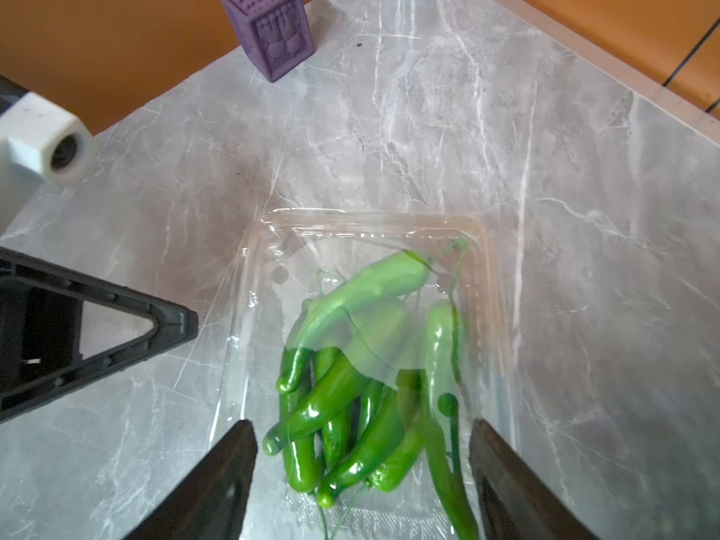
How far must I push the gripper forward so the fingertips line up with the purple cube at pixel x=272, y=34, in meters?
~0.273 m.
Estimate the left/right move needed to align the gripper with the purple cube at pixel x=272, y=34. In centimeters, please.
8.4 cm to the left.
